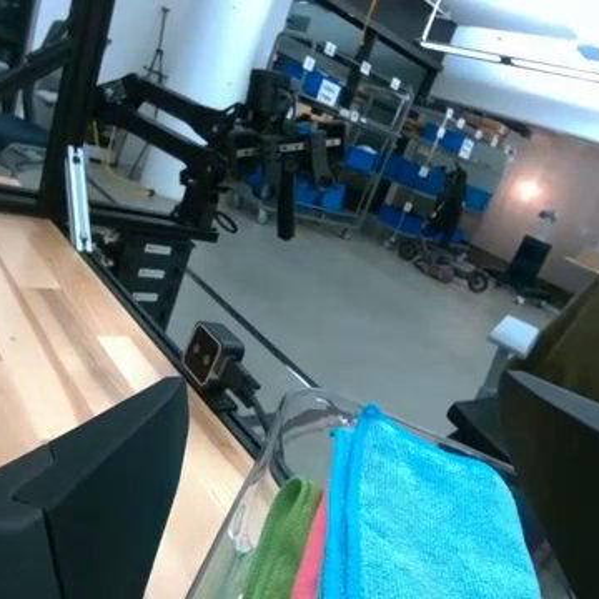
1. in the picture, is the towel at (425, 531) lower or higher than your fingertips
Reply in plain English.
In the picture, the towel at (425, 531) appears lower than the fingertips.
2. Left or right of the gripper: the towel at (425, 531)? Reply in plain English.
The side of the gripper that the towel at (425, 531) is on is the right.
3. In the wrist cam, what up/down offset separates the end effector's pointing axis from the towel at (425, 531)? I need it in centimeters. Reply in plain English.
To bring the jaws onto the towel at (425, 531) vertically in the wrist view, the gripper should travel 11.8 centimetres down.
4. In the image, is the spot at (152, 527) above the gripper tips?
No.
